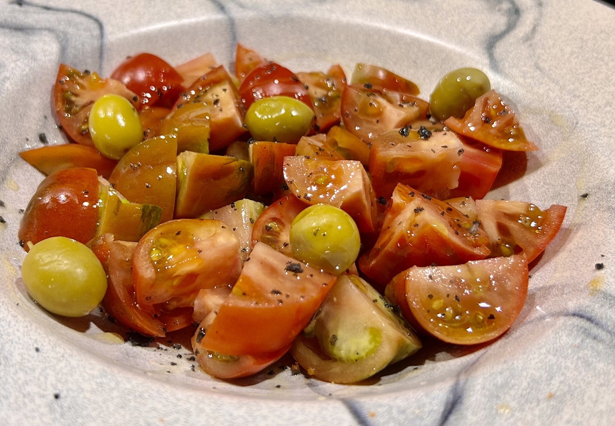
1. width of the red tomato piece at (267, 304) (m)?
Approx. 0.02 m.
2. I'm trying to figure out if the tomato salad or the whole green olive at (457, 92) is closer to the camera. Which?
The tomato salad.
3. What distance is the red tomato piece at (267, 304) from the camera at (m)?
Approx. 0.19 m.
4. From this vantage point, how far off is the chopped tomato at (466, 298) (m)?
Approx. 0.20 m.
5. Please give distance of the red tomato piece at (267, 304) from the tomato salad at (280, 210). (Unit: m)
Approx. 0.04 m.
6. What's the overall length of the whole green olive at (457, 92) (m)?
Approx. 0.02 m.
